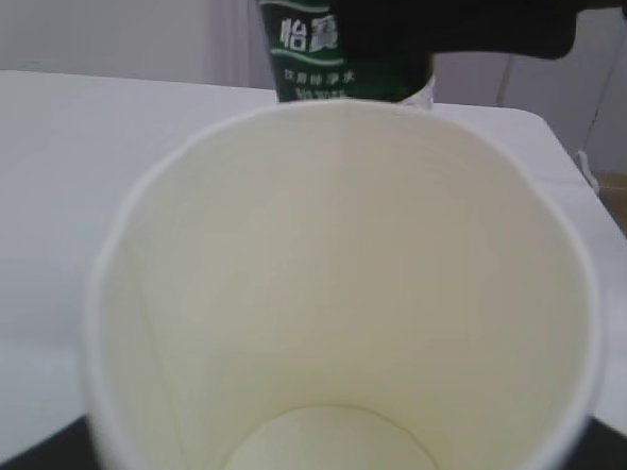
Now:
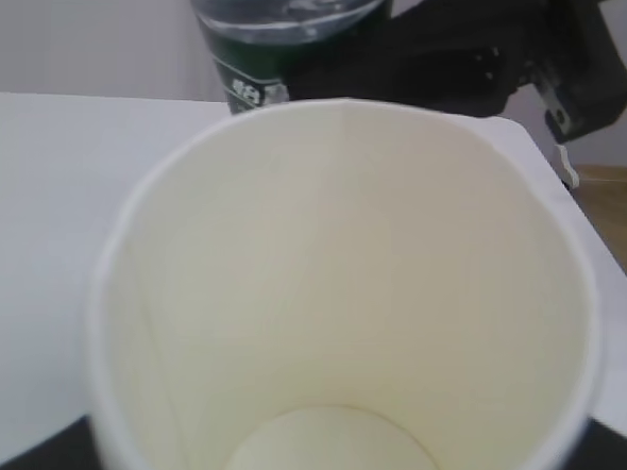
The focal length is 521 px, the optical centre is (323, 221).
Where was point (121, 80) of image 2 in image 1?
[152, 70]
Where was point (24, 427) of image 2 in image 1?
[75, 355]
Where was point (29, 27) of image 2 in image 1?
[69, 14]
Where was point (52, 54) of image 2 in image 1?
[89, 42]
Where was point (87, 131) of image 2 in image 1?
[125, 109]
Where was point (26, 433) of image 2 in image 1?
[76, 360]
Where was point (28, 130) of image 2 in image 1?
[70, 107]
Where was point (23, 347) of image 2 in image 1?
[72, 290]
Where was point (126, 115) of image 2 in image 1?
[162, 97]
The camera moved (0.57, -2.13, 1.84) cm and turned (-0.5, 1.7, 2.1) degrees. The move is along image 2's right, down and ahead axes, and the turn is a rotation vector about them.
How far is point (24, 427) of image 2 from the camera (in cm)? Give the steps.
Same point in image 1: (75, 355)
Lens distortion: small
Without the rotation = (75, 355) rotated by (0.5, -1.7, -2.1) degrees = (61, 361)
Parallax in y = 361 - 427 = -66 px
Pixels from centre = 361 - 221 = 140 px
Depth = (focal length * move down - pixels from centre * move ahead) / parallax = (521 * (-2.13) - 140 * 1.84) / (-66) = (-1109.73 - 257.6) / (-66) = -1367.33 / (-66) = 20.7 cm
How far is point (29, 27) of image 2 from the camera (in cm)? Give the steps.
Same point in image 1: (69, 14)
Lens distortion: small
Without the rotation = (69, 14) rotated by (0.5, -1.7, -2.1) degrees = (41, 15)
Parallax in x = 41 - 29 = 12 px
Pixels from centre = 41 - 323 = -282 px
Depth = (focal length * move right - pixels from centre * move ahead) / parallax = (521 * 0.57 - (-282) * 1.84) / 12 = (296.97 - (-518.88)) / 12 = 815.85 / 12 = 68.0 cm
